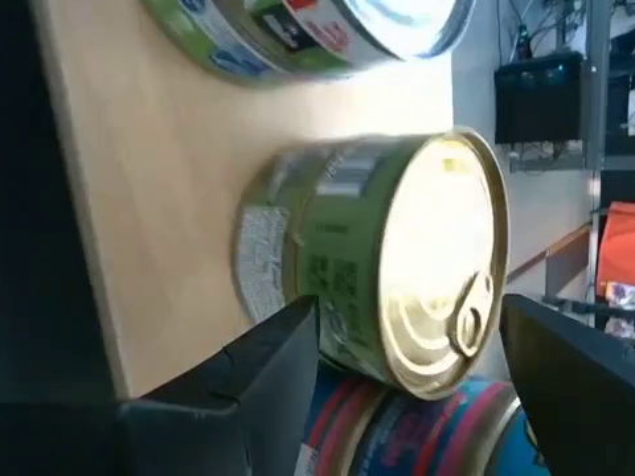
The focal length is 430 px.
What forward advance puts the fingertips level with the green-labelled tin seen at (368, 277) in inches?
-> 0.4 inches
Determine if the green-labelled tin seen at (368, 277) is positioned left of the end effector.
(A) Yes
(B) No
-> A
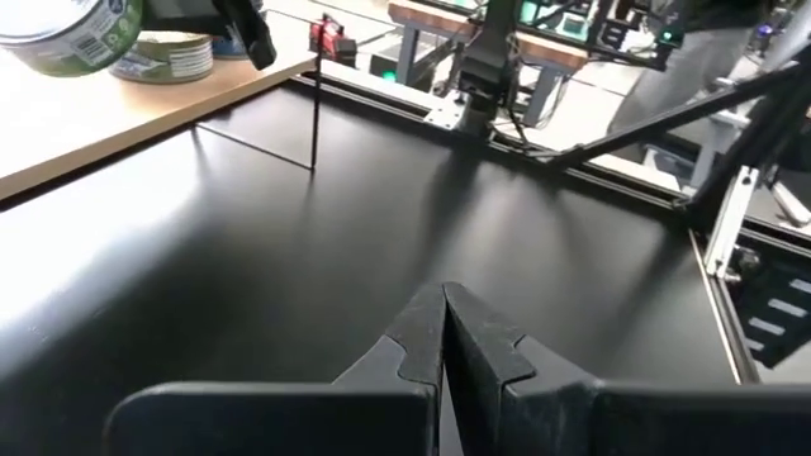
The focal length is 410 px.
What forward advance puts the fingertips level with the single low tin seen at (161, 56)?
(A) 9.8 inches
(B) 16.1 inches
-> A
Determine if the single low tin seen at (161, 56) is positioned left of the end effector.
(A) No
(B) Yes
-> B
